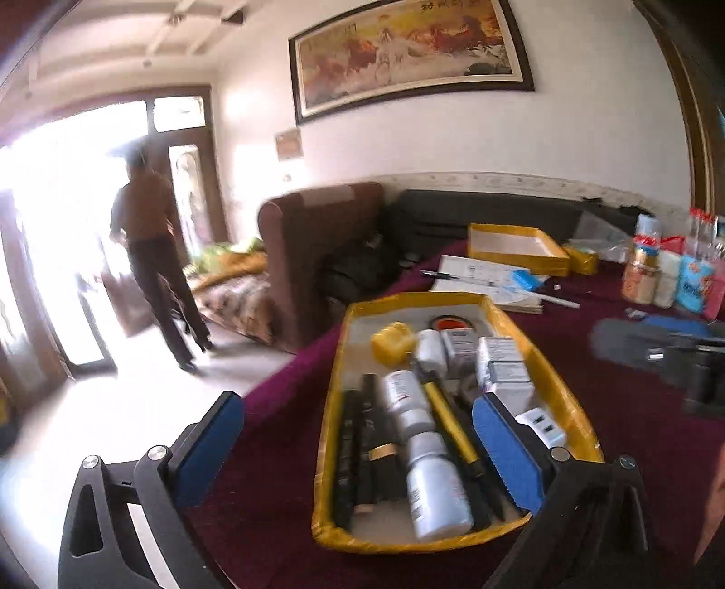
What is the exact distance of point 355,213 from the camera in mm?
1622

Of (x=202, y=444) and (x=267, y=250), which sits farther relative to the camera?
(x=267, y=250)

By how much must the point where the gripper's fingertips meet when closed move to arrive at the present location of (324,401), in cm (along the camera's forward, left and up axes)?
(13.1, 3.3, -5.2)

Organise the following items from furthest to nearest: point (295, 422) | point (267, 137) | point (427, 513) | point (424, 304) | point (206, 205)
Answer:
point (206, 205) > point (267, 137) > point (424, 304) > point (295, 422) > point (427, 513)

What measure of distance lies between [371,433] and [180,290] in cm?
176.9

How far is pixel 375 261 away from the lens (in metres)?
1.482

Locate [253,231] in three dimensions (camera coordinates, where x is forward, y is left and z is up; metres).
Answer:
(2.854, 1.168, 0.902)

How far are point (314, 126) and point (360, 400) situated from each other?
94.06 inches

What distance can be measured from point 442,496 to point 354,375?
0.162 m

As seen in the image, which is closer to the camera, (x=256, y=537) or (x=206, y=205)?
(x=256, y=537)

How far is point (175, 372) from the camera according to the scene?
5.237ft

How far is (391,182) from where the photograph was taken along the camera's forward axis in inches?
72.78

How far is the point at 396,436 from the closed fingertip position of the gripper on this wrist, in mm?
88

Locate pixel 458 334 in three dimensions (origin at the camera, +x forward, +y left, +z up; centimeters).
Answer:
(28.3, -10.7, -2.3)

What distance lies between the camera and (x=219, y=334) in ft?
6.478

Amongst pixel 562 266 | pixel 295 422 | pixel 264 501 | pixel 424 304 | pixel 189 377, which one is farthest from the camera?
pixel 189 377

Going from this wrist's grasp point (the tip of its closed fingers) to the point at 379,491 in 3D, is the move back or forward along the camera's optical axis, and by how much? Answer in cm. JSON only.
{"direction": "forward", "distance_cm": 2.7}

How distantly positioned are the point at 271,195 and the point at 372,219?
1.327 meters

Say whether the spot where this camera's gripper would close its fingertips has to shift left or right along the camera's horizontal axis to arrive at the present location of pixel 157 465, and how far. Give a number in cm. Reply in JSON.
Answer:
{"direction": "left", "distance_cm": 5.6}

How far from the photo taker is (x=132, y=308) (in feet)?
6.899

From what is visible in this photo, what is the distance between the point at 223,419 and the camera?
8.7 cm

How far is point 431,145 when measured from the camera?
158.3 centimetres

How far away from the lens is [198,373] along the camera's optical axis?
1575mm

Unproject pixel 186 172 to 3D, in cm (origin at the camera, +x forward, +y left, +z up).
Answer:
(234.9, 188.5, 153.9)

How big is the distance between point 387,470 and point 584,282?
0.567 metres

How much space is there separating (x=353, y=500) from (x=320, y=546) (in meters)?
0.042

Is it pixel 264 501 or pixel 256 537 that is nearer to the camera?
pixel 256 537
